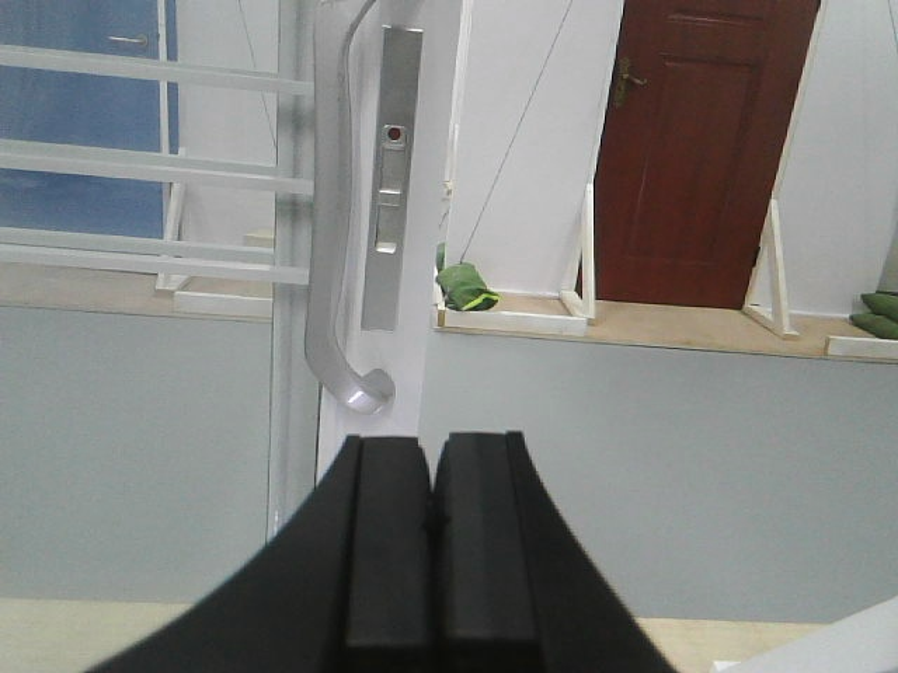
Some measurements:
The actual length of the lock plate at (390, 182) is close to 21.6 cm.
Relative to the camera, the handle at (329, 253) sits at a depth of 47.4 cm.
Side to side, the width of the lock plate at (390, 182) is about 2.5 cm.
The camera is separated from the lock plate at (390, 182) by 49.7 cm.
